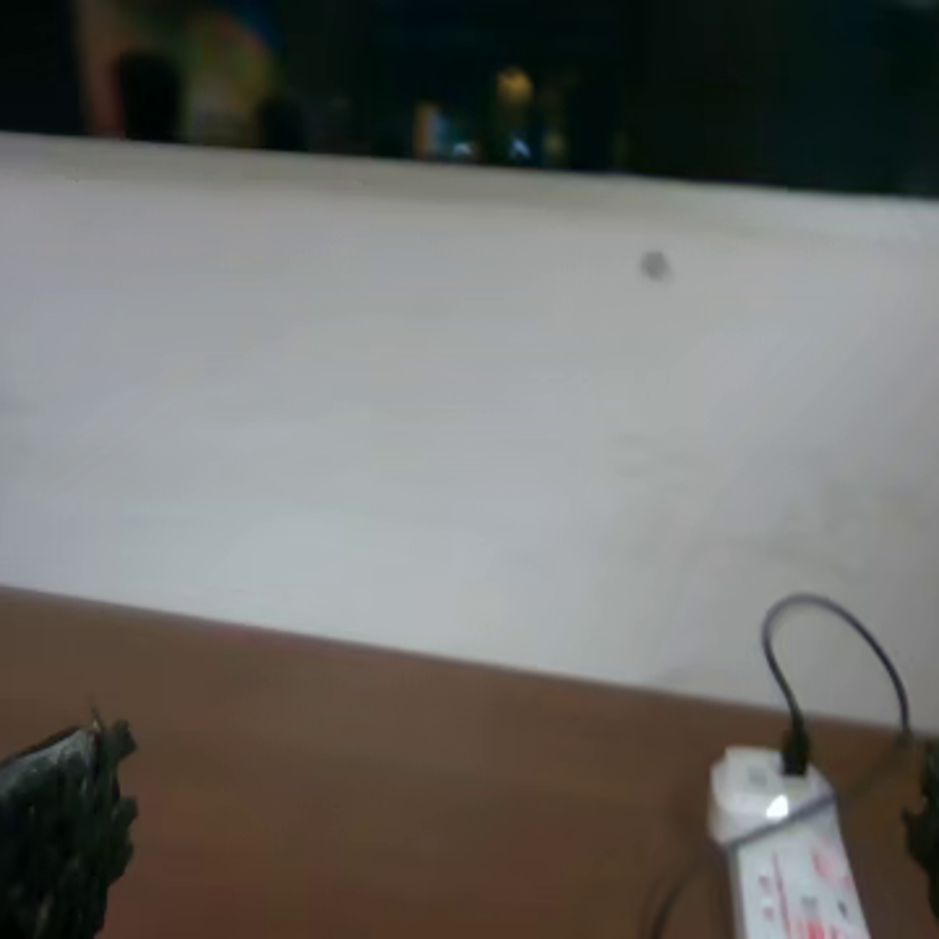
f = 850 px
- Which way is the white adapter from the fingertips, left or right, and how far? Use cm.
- right by 14.0 cm
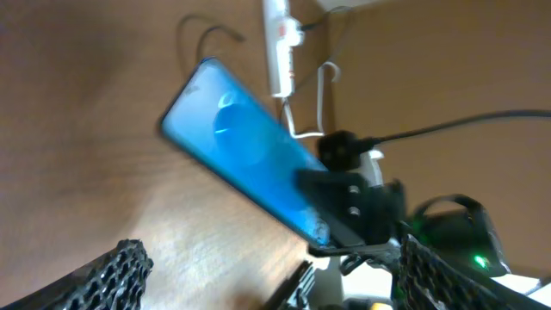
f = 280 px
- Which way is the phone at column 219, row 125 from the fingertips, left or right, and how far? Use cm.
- left by 3.6 cm
